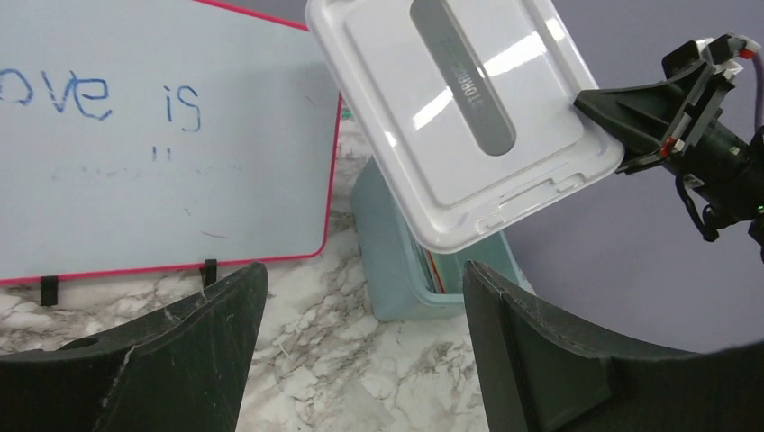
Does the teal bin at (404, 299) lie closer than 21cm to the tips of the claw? Nope.
